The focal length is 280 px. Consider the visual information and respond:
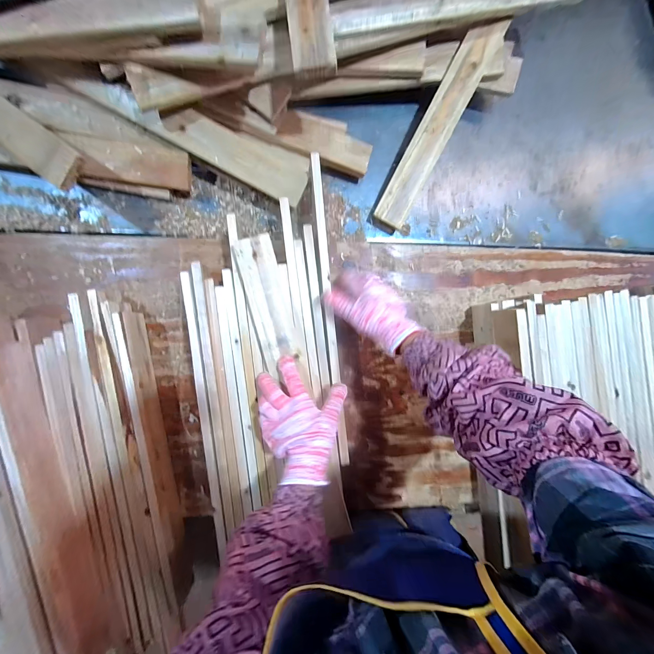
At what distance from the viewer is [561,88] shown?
63.2 cm

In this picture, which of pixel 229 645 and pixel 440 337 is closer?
pixel 229 645

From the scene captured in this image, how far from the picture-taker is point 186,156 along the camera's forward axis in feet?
1.601

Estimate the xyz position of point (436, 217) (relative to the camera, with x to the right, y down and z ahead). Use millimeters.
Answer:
(225, -225, 577)

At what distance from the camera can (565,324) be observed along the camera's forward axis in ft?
1.467

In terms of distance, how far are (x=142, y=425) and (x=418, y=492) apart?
1.664 ft

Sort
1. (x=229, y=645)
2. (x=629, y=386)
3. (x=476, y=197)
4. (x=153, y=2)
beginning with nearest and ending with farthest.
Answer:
(x=229, y=645)
(x=153, y=2)
(x=629, y=386)
(x=476, y=197)

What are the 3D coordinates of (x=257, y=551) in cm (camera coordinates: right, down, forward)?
(-8.0, 25.7, 32.3)

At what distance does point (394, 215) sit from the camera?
534mm

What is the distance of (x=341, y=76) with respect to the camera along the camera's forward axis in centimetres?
51.8

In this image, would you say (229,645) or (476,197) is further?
(476,197)

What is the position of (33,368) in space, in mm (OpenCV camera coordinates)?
(-448, 63, 432)

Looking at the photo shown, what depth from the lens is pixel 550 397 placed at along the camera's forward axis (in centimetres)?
28.9

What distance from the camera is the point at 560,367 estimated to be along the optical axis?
1.462ft

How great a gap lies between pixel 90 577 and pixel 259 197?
67.9cm

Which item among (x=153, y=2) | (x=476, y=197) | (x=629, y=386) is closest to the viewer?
(x=153, y=2)

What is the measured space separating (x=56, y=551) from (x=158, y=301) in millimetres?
390

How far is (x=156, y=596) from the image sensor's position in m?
0.454

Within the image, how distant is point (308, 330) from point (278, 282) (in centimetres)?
9.2

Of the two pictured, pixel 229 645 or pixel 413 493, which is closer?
pixel 229 645

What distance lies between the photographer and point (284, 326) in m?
0.458

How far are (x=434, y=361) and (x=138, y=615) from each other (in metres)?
0.606

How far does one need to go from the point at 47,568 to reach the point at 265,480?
1.005ft
